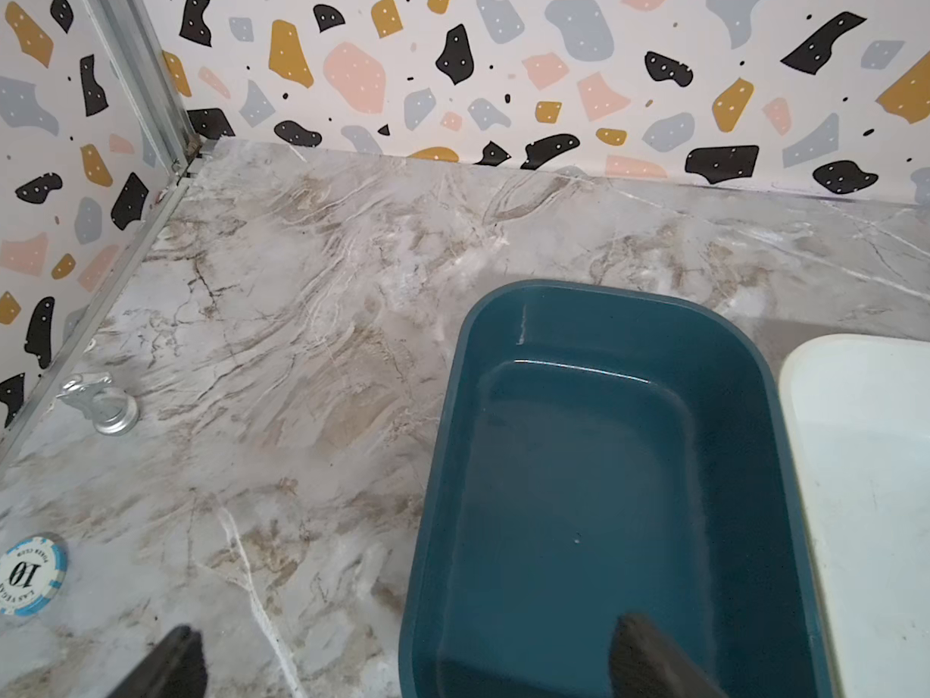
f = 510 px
Q: how much further does the gripper need to advance to be level with the poker chip
Use m. A rough figure will do. Leave out the unit.
A: 0.14
Q: Would a move to the left bring the gripper in line with the poker chip? (yes/no)
A: Yes.
